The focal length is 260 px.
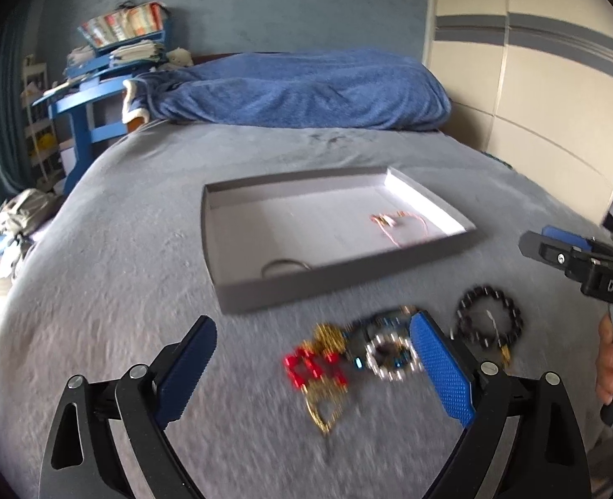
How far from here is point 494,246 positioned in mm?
294

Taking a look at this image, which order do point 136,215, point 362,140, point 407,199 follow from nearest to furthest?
1. point 136,215
2. point 407,199
3. point 362,140

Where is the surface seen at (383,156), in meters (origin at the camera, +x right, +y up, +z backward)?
(0.187, 0.229, -0.584)

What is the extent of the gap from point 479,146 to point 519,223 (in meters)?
1.334

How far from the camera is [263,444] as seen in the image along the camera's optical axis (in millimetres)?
118

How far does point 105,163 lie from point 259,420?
2.010ft

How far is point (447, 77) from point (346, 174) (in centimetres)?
182.6

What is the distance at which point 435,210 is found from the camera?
320 mm

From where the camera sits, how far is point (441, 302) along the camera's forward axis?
0.214 m

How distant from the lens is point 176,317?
189mm

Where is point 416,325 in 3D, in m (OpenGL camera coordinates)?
(0.051, -0.035, -0.107)

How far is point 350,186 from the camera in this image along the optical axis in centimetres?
38.6

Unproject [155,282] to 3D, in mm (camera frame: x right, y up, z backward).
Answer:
(-146, -32, -216)

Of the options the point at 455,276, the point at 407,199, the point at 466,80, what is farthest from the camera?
the point at 466,80

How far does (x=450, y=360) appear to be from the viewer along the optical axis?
0.073m

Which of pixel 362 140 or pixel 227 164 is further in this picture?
pixel 362 140

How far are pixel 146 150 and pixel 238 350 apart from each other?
0.617m

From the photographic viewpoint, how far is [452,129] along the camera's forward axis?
1.488m

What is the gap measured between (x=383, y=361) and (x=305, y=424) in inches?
2.75

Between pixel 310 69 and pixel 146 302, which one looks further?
pixel 310 69

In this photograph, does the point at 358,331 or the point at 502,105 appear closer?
the point at 358,331

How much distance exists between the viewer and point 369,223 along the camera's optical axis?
0.314m

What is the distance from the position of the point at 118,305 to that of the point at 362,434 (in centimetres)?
22.5
